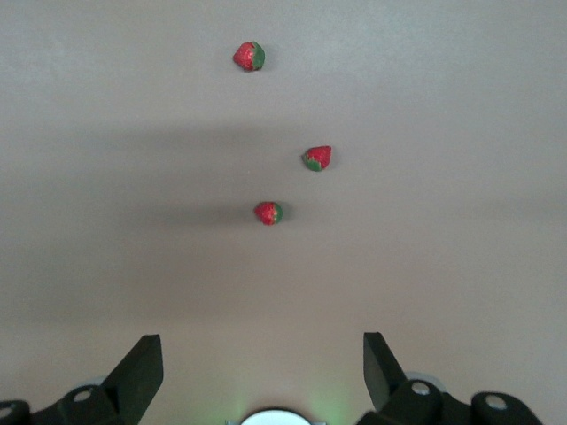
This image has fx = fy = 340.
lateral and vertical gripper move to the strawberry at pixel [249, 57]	Left 28 millimeters and up 211 millimeters.
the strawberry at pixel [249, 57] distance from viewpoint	389 millimeters.
